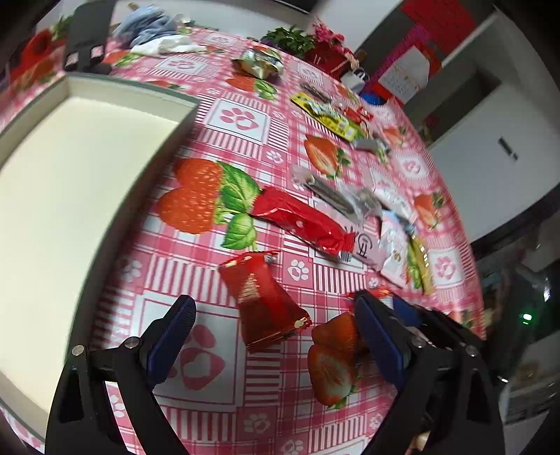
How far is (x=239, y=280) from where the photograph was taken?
137 mm

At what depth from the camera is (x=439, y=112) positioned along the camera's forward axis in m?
2.205

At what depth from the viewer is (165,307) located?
0.119 metres

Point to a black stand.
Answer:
[87,38]

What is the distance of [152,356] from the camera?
0.061 meters

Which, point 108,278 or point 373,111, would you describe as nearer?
point 108,278

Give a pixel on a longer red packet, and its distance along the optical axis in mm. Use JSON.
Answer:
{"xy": [298, 220], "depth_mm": 172}

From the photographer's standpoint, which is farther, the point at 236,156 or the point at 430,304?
the point at 430,304

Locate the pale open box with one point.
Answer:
[70, 182]

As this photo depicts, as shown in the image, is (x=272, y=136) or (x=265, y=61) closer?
(x=272, y=136)

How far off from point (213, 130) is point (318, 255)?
0.545ft

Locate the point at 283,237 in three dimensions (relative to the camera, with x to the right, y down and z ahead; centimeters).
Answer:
(0.7, -0.2, 18.1)

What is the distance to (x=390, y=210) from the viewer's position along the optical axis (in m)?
0.266

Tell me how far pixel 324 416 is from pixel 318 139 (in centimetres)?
32.4

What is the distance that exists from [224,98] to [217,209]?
0.573 feet

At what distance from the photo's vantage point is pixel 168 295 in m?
0.123

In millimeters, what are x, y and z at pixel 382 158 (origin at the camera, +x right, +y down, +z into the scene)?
(214, -163, 370)

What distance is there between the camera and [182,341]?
8.9 centimetres

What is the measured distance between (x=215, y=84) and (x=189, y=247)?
247 mm

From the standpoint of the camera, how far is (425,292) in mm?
244
